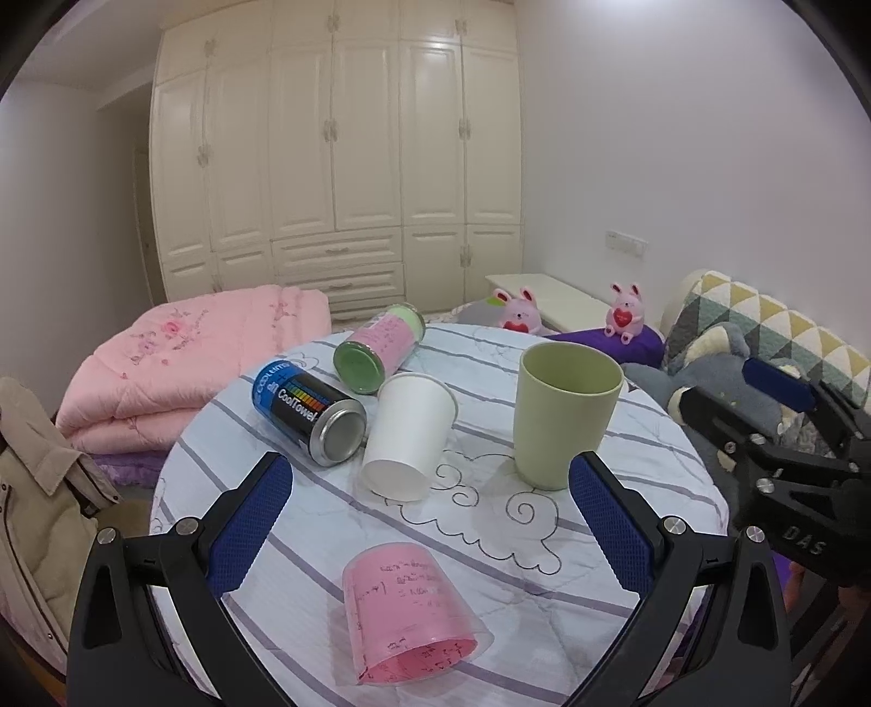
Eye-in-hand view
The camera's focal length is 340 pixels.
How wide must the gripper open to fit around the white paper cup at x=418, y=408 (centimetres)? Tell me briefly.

Maybe 6 centimeters.

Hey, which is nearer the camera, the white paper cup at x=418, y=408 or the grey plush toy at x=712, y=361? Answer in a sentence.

The white paper cup is in front.

